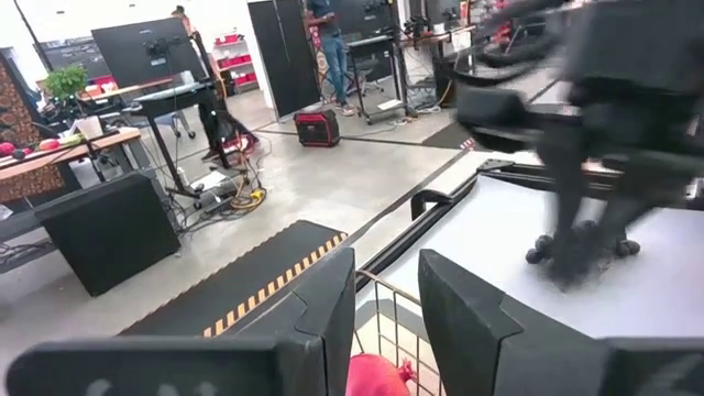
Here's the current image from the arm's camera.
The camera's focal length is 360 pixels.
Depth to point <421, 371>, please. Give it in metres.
0.375 m.
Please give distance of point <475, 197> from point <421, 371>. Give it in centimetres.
38.8 cm.
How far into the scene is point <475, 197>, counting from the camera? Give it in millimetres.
675 mm.
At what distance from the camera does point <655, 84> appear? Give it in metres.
0.145 m.
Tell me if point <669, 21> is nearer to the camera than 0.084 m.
No.
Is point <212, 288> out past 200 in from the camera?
No.
